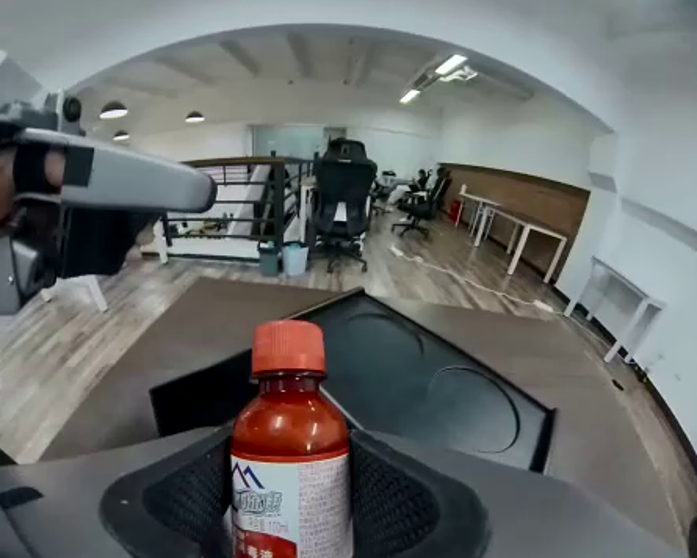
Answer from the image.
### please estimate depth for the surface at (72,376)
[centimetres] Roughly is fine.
78 centimetres

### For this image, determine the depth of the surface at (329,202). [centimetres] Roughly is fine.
228 centimetres

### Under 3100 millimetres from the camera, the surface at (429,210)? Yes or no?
no

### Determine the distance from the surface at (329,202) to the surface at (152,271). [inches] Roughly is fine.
81 inches

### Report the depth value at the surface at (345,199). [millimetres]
2252 millimetres

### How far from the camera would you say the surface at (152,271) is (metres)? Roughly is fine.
2.09 metres

